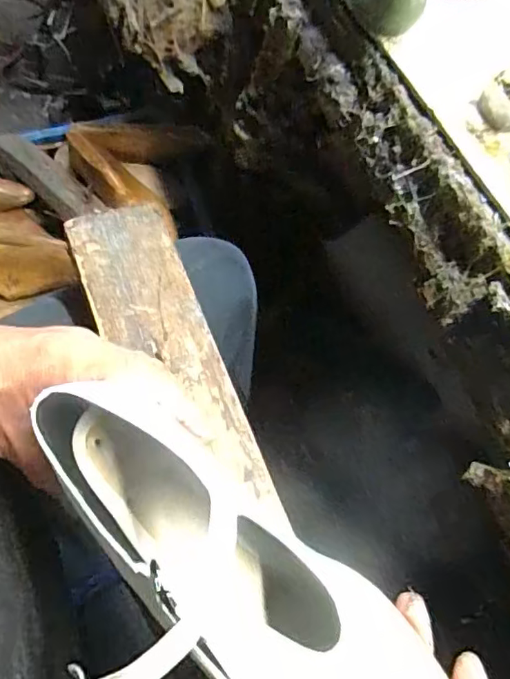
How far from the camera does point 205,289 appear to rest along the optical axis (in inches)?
19.85

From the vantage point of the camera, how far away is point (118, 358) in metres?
0.298

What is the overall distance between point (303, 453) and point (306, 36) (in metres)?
0.719

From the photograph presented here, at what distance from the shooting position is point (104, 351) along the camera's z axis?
299mm

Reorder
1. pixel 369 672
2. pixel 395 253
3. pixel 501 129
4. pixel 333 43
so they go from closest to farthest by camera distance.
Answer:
pixel 369 672 < pixel 501 129 < pixel 333 43 < pixel 395 253

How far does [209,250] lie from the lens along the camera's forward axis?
20.20 inches

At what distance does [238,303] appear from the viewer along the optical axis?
0.513m

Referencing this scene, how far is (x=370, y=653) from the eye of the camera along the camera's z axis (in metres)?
0.287

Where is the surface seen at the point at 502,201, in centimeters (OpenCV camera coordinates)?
(17.0, -9.7, 36.1)

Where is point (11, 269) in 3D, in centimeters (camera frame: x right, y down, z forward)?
(-34.8, -10.3, 73.6)

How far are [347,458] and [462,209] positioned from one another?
2.192 ft

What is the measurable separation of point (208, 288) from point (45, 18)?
1.164 metres

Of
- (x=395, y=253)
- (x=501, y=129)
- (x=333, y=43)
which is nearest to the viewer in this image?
(x=501, y=129)

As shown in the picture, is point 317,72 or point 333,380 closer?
point 317,72

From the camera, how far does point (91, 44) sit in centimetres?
122.7

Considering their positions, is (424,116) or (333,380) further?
(333,380)

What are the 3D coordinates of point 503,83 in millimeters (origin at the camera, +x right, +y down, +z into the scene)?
(180, -187, 369)

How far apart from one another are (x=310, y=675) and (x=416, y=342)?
0.725 metres

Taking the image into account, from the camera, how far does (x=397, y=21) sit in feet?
1.266

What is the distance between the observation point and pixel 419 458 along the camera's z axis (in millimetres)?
925

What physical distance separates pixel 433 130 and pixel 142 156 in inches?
22.81

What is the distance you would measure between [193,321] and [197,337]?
0.016 metres

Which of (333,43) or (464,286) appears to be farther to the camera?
(333,43)
